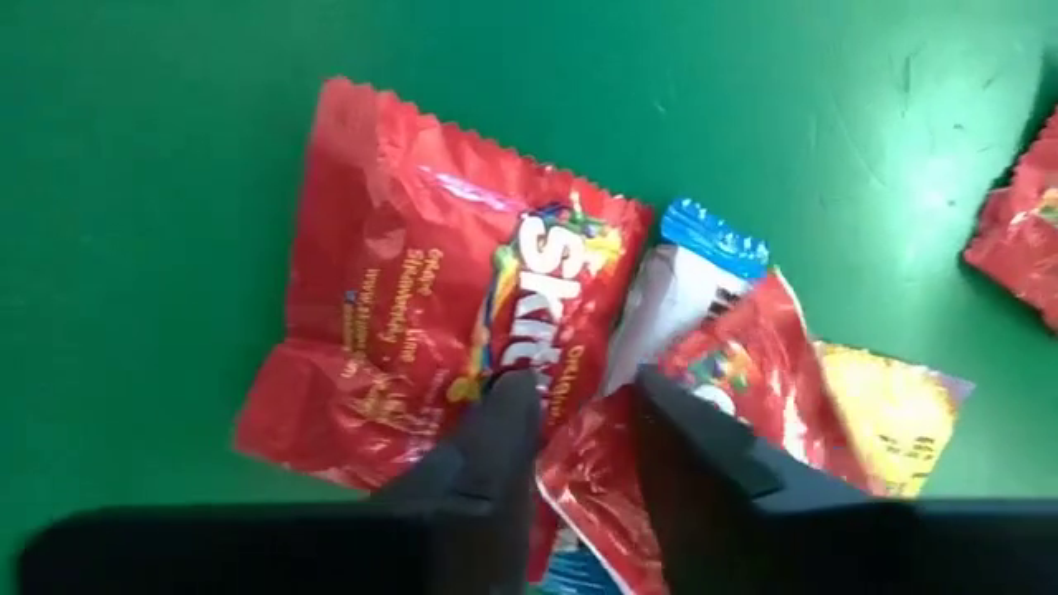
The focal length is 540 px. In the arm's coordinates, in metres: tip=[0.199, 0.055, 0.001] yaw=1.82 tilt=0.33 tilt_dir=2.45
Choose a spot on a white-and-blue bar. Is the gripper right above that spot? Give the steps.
White-and-blue bar: pixel (678, 281)
Spot straight below the gripper: (590, 391)
Gap right in the picture ~ 0.022 m
Gap up in the picture ~ 0.020 m
Picture right, in the arm's axes = (cos(yaw), sin(yaw)) = (cos(1.82), sin(1.82)) = (-0.247, 0.969)
Picture up, in the arm's axes = (-sin(yaw), cos(yaw)) = (-0.969, -0.247)
Move = gap right * picture right + gap up * picture up = 0.022 * (-0.247, 0.969) + 0.020 * (-0.969, -0.247) = (-0.025, 0.016) m
Target = tip + move = (0.199, 0.055) + (-0.025, 0.016) = (0.174, 0.071) m
Length of the move = sqrt((-0.025)**2 + 0.016**2) = 0.030 m
Lined up (within 0.02 m)? 0.030 >= 0.02, so no
